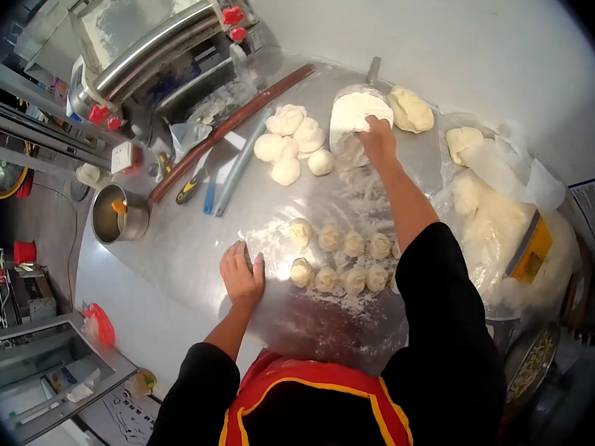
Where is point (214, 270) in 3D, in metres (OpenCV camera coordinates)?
(-0.199, 0.113, 0.514)

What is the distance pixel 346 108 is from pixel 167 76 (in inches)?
17.17

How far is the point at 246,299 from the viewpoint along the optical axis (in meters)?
0.450

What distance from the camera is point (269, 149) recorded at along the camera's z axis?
48.8 centimetres

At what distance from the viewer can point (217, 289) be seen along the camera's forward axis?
50.8 centimetres

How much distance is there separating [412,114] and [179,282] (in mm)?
723

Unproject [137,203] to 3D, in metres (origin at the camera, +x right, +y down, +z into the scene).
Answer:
(-0.418, -0.052, 0.488)

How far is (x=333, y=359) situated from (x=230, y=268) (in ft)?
1.107

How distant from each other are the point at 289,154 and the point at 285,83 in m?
0.216

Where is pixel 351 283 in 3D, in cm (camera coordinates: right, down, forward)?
(11.5, 13.0, 46.9)

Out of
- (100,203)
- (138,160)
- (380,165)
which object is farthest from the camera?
(138,160)

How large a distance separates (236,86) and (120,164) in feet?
1.304

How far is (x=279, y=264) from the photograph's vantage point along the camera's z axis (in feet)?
1.674

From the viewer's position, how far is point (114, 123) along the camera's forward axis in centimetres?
27.5

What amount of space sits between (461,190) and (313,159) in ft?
1.278

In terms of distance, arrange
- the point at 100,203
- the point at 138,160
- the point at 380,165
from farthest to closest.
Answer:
1. the point at 138,160
2. the point at 100,203
3. the point at 380,165

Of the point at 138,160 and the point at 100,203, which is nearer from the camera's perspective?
the point at 100,203

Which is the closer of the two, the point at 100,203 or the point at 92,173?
the point at 100,203

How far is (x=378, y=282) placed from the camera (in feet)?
1.531

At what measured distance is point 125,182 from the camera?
1.743ft

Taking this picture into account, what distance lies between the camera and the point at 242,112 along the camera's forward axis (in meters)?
0.513

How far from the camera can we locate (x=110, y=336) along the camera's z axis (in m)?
1.240

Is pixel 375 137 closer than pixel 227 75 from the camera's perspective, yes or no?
Yes
